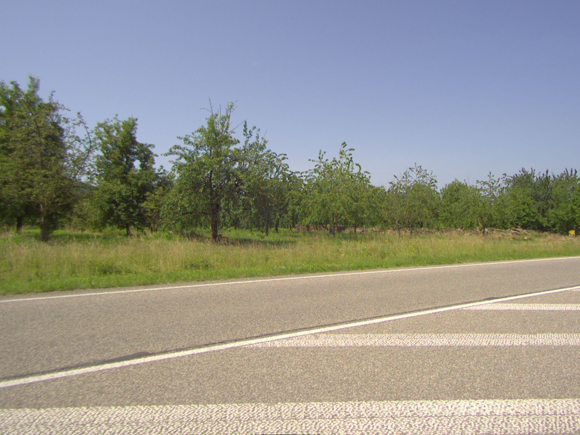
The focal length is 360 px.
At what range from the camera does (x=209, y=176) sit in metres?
17.3

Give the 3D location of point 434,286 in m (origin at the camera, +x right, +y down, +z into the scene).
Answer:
(3.33, 1.54, 8.24)

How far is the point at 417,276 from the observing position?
9.62m

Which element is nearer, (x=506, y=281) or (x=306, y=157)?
(x=506, y=281)

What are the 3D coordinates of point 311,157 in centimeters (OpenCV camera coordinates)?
(148, -407, 2506)

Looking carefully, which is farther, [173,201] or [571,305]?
[173,201]

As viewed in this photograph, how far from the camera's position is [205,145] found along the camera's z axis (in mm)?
17531

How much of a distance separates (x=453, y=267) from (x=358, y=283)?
5.08 metres

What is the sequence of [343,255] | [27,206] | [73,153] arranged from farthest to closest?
[27,206] → [73,153] → [343,255]

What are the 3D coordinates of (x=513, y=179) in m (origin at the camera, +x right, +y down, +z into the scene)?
(32.86, -5.39, 52.66)

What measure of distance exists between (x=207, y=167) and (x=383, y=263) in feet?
33.5

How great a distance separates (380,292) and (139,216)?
20.7 metres

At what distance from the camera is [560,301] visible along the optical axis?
22.6ft

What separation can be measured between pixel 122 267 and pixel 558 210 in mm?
46167

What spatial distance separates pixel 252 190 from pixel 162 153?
4.61 m

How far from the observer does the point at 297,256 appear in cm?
1293

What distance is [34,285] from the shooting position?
23.9ft

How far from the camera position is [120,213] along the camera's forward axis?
22859 mm

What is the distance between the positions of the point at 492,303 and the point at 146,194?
21.0 meters

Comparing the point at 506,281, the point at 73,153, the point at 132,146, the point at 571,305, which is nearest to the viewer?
the point at 571,305

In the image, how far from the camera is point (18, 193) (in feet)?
55.1

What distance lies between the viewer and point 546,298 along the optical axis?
23.8 ft

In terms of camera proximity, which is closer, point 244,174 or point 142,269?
point 142,269
